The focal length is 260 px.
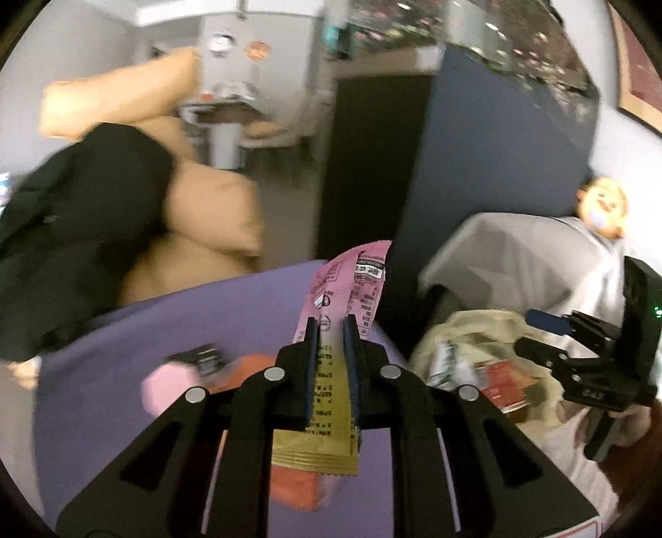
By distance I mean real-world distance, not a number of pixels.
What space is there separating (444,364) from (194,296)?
34.7 cm

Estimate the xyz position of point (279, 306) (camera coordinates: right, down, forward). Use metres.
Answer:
(-0.066, 0.058, 0.340)

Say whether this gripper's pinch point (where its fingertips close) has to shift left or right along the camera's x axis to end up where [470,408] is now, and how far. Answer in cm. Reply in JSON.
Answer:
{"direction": "right", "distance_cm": 4.1}

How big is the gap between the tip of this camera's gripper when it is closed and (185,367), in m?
0.182

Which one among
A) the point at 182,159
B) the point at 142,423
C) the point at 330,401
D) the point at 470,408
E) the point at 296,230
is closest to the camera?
the point at 470,408

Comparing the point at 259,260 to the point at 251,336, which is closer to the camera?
the point at 251,336

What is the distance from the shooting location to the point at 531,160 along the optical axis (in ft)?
1.332

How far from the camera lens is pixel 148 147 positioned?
459 millimetres

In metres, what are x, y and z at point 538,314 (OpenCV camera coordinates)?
(0.219, 0.052, 0.193)

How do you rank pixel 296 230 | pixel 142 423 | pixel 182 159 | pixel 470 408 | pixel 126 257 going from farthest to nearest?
pixel 296 230 → pixel 182 159 → pixel 126 257 → pixel 142 423 → pixel 470 408

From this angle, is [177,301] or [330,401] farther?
[177,301]

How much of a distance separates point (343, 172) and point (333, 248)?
23.1 cm

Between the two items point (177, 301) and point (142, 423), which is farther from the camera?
point (177, 301)

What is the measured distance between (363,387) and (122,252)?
460 mm

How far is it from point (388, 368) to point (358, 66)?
0.619 meters

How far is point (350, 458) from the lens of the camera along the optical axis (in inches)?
3.49

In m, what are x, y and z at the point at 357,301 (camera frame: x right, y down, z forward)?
(0.015, 0.019, 0.131)

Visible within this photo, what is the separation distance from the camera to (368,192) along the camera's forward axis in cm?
51.4

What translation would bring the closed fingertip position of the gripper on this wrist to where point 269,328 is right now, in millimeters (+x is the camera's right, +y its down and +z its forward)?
(-75, 46, 178)

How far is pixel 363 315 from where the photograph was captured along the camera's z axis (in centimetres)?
13.3

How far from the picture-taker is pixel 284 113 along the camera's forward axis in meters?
1.927

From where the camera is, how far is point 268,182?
7.603ft

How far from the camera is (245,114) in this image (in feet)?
6.813

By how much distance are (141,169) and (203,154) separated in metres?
2.690

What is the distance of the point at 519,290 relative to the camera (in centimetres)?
32.4

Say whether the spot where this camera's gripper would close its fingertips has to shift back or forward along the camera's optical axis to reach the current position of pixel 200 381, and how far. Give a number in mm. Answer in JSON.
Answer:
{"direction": "forward", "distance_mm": 81}

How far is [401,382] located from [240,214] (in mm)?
421
